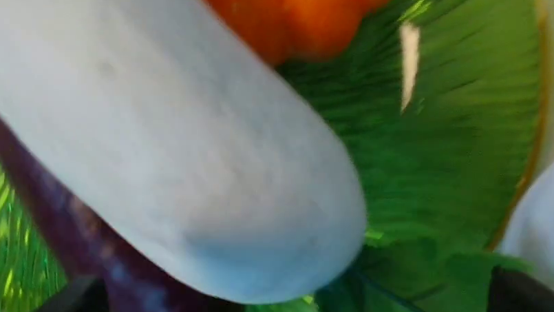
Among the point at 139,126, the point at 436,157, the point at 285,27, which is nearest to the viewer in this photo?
the point at 139,126

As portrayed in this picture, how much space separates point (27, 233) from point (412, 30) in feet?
0.42

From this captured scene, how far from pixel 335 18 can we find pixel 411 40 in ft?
0.17

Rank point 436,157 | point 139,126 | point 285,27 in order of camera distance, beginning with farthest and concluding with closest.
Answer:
point 436,157 > point 285,27 > point 139,126

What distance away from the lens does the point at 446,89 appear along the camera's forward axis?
19.2 cm

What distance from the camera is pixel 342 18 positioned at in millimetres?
148

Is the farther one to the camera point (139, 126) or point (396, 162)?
point (396, 162)

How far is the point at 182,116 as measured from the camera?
0.10 metres

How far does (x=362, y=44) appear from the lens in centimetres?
18.6

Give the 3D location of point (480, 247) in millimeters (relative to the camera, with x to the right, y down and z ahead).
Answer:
(63, 28, 195)

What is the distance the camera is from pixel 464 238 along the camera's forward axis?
0.20 meters

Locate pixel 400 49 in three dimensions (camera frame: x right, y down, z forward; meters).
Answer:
(0.038, -0.032, 0.190)

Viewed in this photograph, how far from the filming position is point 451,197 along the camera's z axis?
19.7 centimetres

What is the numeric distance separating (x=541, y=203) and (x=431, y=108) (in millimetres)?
42

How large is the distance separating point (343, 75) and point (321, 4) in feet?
0.15

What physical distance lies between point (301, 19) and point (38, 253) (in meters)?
0.10

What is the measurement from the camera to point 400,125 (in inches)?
7.69

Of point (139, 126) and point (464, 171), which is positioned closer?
point (139, 126)

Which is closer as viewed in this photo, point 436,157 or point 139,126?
point 139,126

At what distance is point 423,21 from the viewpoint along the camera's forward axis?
0.19 meters

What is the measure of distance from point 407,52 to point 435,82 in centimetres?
1.3

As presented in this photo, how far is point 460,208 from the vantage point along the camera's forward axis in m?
0.20

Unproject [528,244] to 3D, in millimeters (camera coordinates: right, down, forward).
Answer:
(74, 26, 186)
